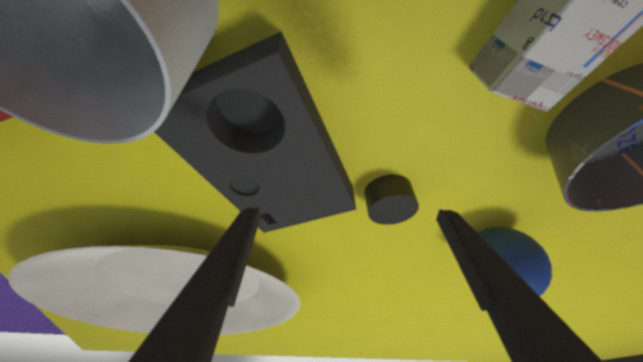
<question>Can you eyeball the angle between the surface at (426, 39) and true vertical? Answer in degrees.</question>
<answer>90</answer>
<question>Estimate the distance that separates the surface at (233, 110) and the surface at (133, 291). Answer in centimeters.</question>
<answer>31.5</answer>
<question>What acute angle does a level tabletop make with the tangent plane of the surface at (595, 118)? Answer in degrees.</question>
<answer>73</answer>
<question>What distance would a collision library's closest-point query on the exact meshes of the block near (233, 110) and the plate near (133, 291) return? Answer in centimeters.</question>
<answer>4.2</answer>
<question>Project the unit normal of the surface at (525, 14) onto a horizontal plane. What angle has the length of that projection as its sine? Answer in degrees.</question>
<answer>90</answer>
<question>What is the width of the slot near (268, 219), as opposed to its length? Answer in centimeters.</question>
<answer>0.7</answer>
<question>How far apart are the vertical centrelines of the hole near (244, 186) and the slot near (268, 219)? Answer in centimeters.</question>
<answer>3.7</answer>
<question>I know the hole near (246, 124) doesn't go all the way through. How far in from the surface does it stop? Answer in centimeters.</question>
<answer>2.0</answer>
